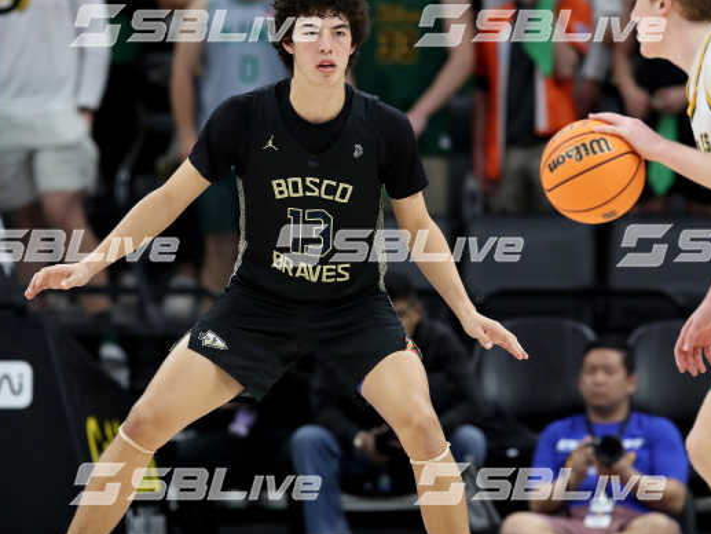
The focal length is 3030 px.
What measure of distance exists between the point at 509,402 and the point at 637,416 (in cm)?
170

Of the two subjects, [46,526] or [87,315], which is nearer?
[46,526]

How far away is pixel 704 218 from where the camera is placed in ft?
59.4

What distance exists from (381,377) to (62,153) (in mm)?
7942

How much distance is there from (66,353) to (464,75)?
442 cm

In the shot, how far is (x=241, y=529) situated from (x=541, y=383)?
6.31 feet

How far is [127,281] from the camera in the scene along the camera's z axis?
19265mm

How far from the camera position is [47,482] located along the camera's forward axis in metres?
14.4

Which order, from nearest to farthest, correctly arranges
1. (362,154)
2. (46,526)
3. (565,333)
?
(362,154) → (46,526) → (565,333)

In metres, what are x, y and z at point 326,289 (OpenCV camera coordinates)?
(-0.10, 0.08, 10.89)

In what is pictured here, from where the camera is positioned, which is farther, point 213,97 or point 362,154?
point 213,97

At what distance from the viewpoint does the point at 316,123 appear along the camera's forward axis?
1093cm

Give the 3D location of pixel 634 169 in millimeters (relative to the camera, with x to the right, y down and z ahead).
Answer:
(894, -311, 9700)

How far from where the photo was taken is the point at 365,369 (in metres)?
10.7

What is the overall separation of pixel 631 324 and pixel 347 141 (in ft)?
26.6

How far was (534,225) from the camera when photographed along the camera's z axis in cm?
1865

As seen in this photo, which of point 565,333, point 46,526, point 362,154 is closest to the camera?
point 362,154

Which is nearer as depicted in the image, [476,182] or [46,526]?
[46,526]

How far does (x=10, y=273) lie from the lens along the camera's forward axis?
14.8 meters

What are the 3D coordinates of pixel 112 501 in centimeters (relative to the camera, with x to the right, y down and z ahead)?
(-84, 81, 1044)

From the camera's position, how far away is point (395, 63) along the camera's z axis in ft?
61.2

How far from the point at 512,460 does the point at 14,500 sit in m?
3.27

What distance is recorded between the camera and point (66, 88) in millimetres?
18549
